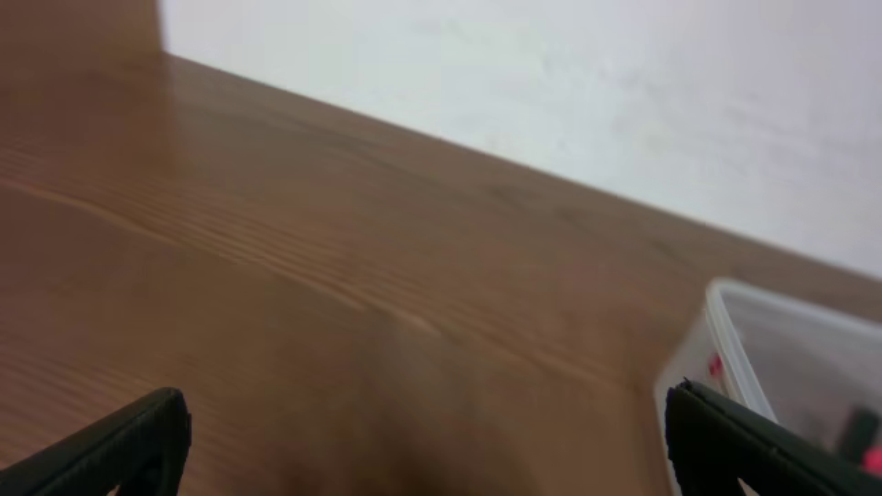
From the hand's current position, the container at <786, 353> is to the right.
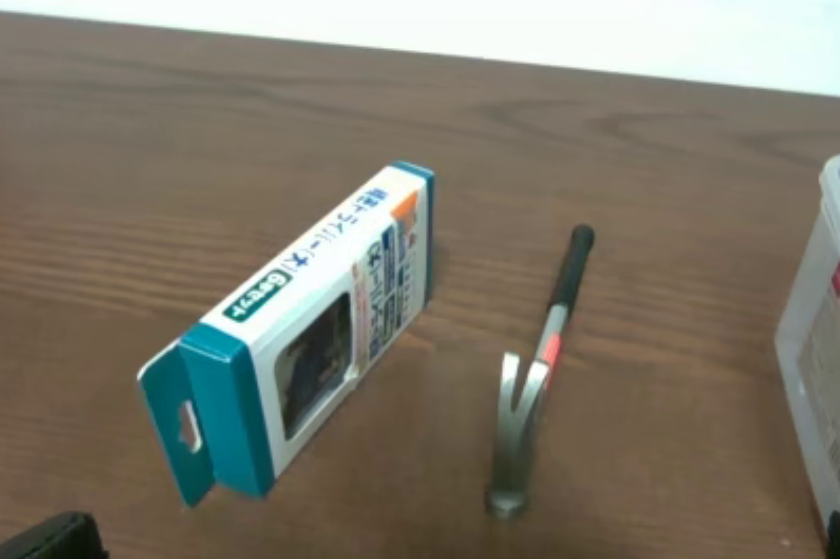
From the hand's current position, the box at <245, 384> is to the left.
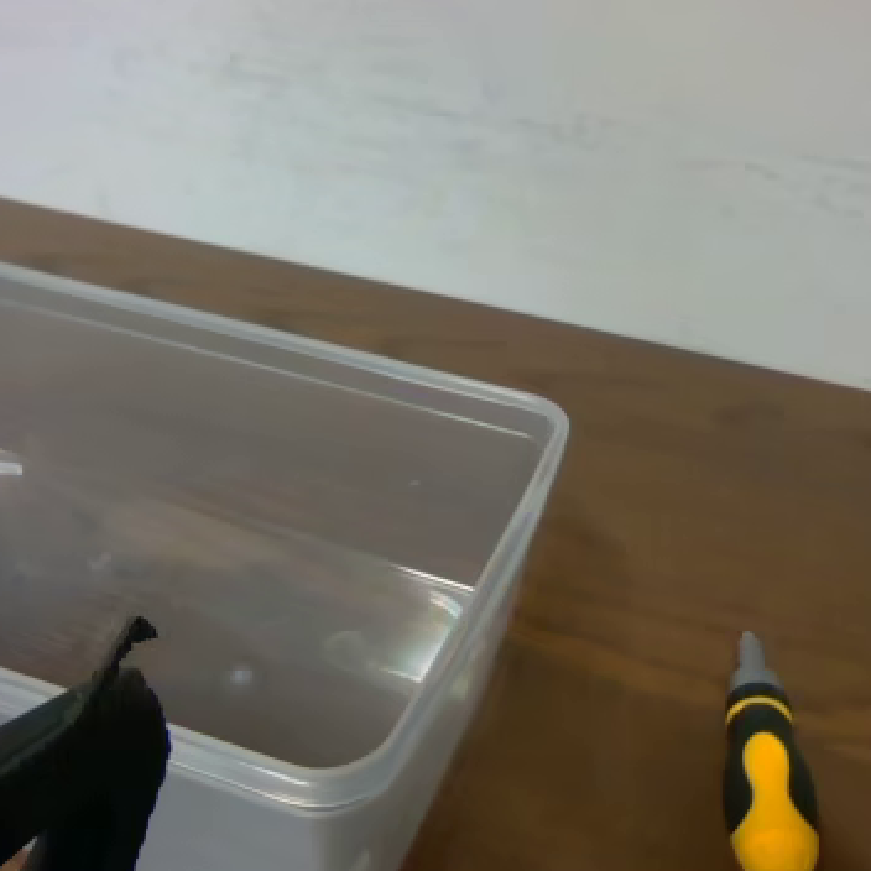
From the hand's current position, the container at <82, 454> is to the left.
